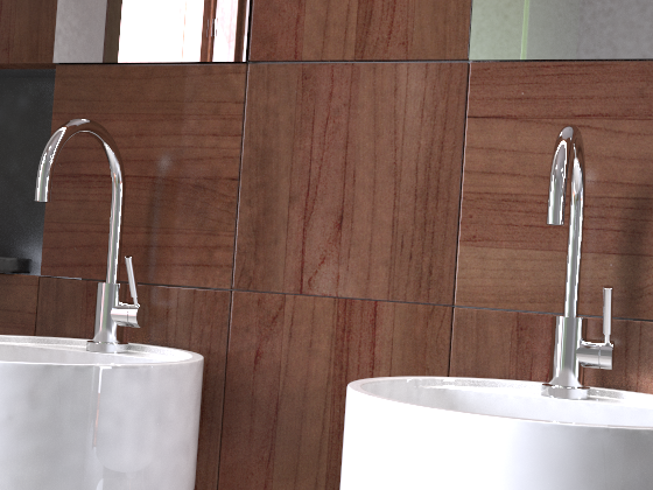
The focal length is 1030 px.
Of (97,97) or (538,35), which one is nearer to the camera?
(538,35)

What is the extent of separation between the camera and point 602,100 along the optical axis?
128 cm

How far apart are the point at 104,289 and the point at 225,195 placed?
0.21 metres

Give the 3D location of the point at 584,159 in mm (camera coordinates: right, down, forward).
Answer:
(302, -100, 1202)

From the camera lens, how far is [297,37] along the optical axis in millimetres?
1424

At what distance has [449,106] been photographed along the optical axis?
4.41ft

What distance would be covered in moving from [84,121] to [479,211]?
0.53 m

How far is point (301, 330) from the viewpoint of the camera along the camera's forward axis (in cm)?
140

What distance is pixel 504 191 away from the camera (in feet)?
4.30

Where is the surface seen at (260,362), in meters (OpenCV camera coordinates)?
(-0.09, 0.16, 1.42)

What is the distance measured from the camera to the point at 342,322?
4.52 ft

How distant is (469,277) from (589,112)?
25 cm

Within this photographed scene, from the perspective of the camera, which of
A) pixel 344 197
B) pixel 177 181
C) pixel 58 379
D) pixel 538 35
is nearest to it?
pixel 58 379

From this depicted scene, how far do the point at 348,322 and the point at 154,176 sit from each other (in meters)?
0.36

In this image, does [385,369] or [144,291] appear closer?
[385,369]

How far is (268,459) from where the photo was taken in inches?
55.3

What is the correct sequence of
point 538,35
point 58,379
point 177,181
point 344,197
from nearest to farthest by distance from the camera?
point 58,379 → point 538,35 → point 344,197 → point 177,181

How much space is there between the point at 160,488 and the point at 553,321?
0.50 meters

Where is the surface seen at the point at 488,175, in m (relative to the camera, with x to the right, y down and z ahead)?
(0.21, -0.09, 1.32)

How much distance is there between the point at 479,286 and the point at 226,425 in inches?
15.9

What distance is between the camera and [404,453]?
0.94m

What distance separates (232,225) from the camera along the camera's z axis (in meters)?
1.44
